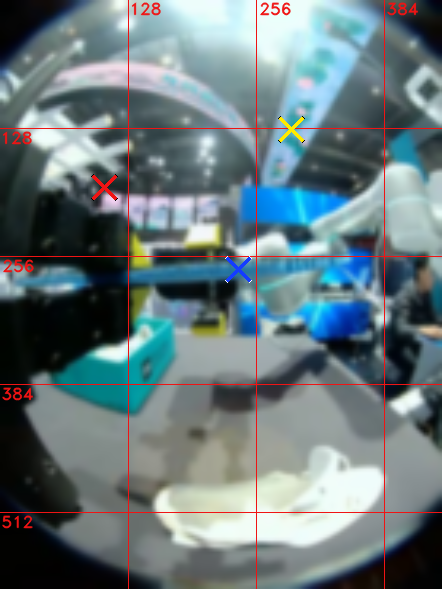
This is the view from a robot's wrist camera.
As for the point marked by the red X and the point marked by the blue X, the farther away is the point marked by the red X.
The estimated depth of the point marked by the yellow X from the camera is 2.8 m.
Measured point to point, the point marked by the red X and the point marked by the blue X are 7.1 m apart.
